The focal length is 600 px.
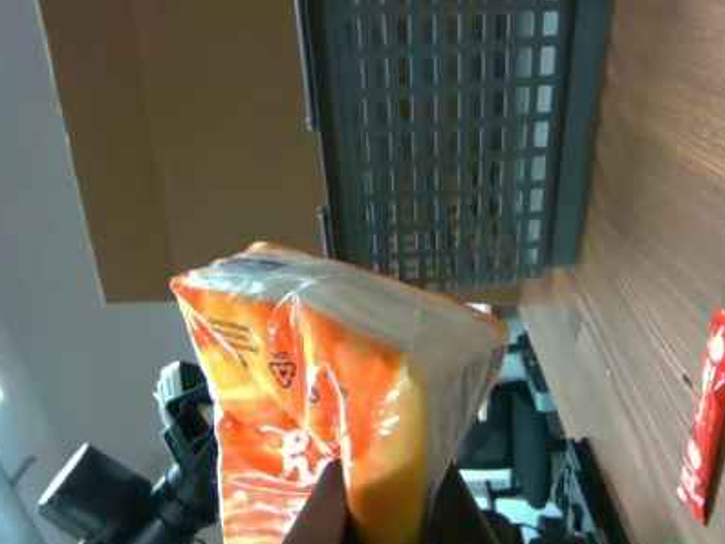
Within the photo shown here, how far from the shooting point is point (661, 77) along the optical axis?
1.374ft

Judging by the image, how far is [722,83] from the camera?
339 millimetres

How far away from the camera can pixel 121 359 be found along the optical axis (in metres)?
2.803

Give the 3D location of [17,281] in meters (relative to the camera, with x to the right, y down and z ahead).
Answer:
(-1.486, 0.039, 2.630)

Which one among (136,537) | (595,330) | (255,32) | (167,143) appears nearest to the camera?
(136,537)

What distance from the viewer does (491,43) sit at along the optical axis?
0.540 meters

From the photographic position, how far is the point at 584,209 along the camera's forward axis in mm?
616

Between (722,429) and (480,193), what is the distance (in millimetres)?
335

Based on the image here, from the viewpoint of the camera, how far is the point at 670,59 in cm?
40.5

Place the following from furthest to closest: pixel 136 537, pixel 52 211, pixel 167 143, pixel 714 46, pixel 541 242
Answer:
pixel 52 211 → pixel 167 143 → pixel 541 242 → pixel 136 537 → pixel 714 46

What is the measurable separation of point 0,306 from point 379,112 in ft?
8.738

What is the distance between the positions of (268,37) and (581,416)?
0.681 meters

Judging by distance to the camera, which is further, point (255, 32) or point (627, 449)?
point (255, 32)

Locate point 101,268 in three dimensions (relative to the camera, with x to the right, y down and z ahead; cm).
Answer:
(-46.0, -0.7, 107.4)

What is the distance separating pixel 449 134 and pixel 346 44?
0.131 meters

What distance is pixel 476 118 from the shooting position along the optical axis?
0.576m

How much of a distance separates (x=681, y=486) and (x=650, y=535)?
9.6 cm

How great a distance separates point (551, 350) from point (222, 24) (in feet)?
2.191

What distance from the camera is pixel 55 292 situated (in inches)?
104.65

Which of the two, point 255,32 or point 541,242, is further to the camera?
point 255,32

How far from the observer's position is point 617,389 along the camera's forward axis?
0.546 metres

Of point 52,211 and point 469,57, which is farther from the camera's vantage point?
point 52,211

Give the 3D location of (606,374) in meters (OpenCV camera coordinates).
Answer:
(0.242, 0.101, 0.574)
